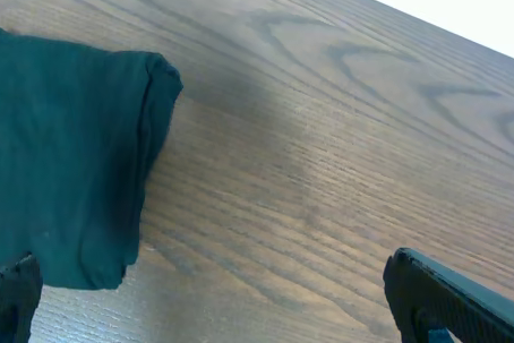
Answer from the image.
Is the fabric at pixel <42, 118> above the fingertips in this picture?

Yes.

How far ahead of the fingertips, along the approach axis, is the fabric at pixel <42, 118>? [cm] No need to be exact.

18 centimetres ahead.

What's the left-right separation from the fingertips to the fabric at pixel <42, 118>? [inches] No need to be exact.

Estimate: 5 inches left.

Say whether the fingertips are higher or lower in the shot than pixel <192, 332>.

The fingertips are higher in the shot.

